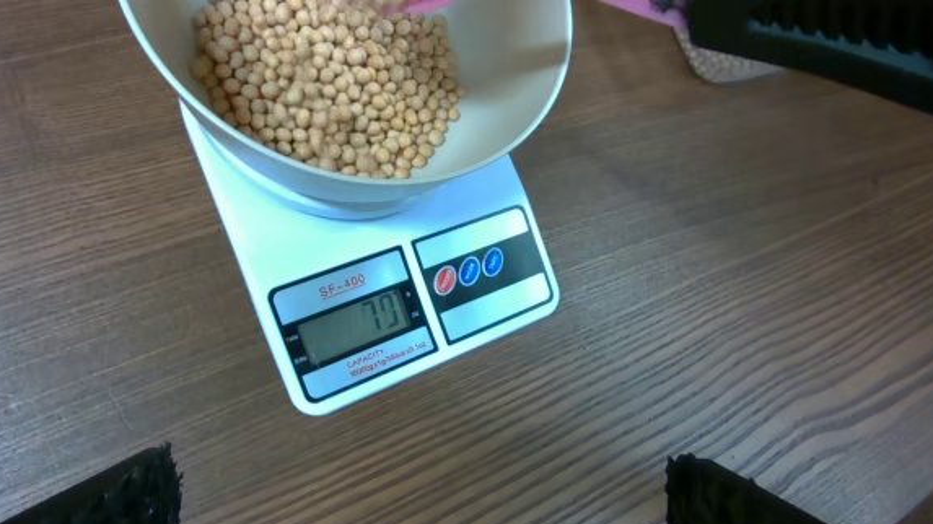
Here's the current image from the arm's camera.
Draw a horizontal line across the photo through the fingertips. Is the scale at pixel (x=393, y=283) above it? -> Yes.
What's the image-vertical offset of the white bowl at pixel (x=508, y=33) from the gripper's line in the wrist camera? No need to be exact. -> Should be 7 cm up.
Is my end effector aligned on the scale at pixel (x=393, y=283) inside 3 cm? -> No
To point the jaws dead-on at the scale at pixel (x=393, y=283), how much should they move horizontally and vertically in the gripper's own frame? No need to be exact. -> You'd move 2 cm to the left and 4 cm down.
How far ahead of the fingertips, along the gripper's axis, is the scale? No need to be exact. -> I'd say 16 cm.
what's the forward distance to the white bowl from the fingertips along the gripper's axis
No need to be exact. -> 20 cm more.
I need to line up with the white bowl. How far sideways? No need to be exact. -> Approximately 3 cm to the right.
